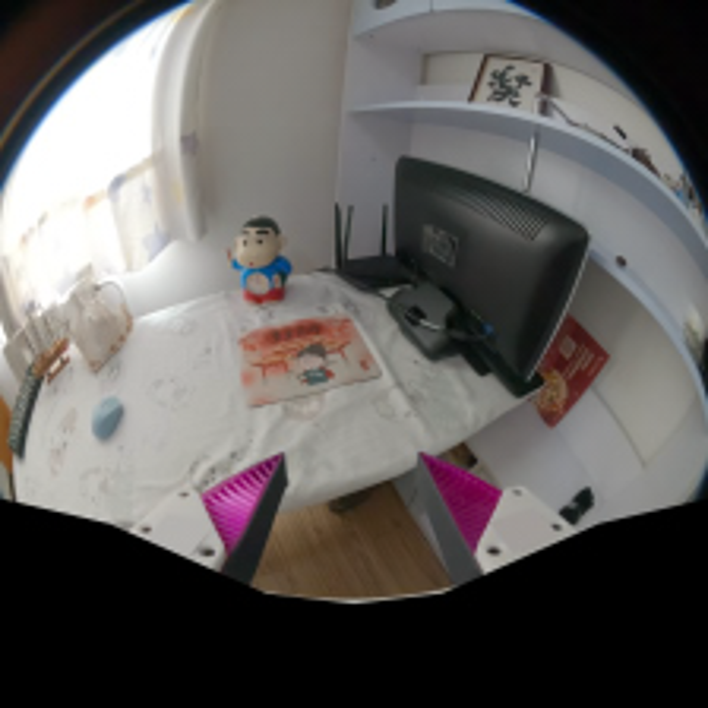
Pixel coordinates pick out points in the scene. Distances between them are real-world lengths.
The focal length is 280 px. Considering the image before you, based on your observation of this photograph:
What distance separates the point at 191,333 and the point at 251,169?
0.544m

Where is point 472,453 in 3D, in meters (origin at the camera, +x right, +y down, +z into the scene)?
(0.296, 0.252, 0.617)

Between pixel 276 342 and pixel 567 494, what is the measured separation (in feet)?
2.739

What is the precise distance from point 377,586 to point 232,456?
3.018 feet

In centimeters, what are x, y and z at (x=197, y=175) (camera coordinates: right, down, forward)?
(-44.6, -50.4, 56.2)

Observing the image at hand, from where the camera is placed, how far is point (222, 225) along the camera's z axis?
30.15 inches

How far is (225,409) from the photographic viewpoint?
17.63 inches

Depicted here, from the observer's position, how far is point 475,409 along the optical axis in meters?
0.494

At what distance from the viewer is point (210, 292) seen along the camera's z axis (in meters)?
0.900

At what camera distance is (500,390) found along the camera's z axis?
533 mm

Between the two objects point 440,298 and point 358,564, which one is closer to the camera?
point 440,298

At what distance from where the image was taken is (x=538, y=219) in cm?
29.0

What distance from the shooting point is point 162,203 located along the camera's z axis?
1.963ft

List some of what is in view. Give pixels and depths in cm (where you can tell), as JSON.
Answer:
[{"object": "wire basket", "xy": [90, 317]}, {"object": "white desk", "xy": [222, 428], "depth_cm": 42.0}, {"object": "dark keyboard", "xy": [23, 415]}, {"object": "red booklet", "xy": [570, 374], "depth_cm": 53.4}, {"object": "magazine", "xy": [311, 355], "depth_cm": 55.8}, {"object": "black monitor", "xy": [482, 248], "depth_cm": 41.2}]

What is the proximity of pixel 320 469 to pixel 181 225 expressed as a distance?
0.790 meters

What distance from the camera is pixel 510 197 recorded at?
0.317 metres

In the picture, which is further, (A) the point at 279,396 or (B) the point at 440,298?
(B) the point at 440,298

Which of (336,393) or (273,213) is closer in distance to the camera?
(336,393)
